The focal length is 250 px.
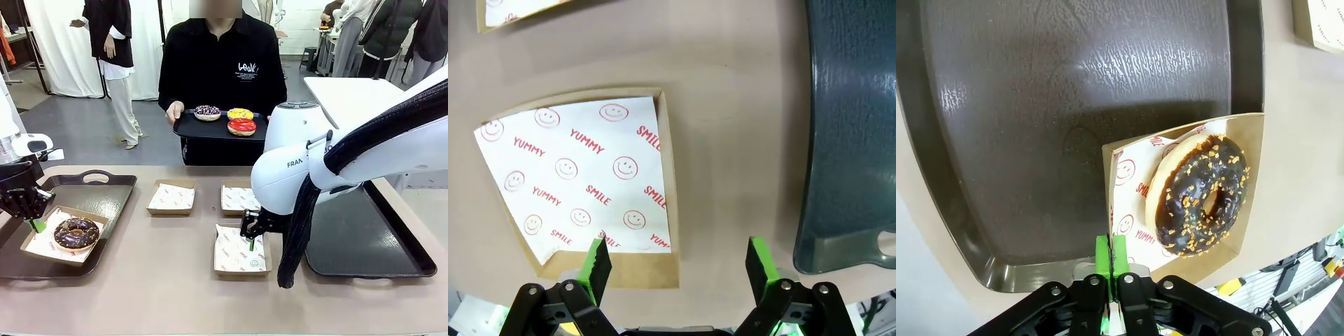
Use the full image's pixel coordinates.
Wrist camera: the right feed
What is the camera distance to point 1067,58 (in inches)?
6.69

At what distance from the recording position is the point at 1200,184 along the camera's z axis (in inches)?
6.10

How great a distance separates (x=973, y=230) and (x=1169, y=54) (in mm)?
235

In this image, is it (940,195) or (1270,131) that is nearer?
(940,195)

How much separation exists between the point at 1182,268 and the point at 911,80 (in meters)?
0.27

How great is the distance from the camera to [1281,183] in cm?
26.2

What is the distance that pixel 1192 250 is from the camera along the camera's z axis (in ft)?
0.57

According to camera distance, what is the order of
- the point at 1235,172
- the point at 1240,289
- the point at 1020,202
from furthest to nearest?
the point at 1240,289, the point at 1020,202, the point at 1235,172

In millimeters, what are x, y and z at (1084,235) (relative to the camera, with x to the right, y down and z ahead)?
(-34, 62, 239)

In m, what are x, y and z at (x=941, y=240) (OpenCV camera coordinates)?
(-0.193, 0.076, 0.221)

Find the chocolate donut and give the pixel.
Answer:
(1200, 197)

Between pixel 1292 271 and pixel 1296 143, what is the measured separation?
0.62 meters

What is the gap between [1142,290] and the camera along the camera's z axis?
0.293 ft

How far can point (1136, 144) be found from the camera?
5.64 inches

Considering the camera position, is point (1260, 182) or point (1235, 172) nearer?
point (1235, 172)

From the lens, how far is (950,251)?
0.23 metres

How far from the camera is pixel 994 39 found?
15.3 cm

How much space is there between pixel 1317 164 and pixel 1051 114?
1.066 feet
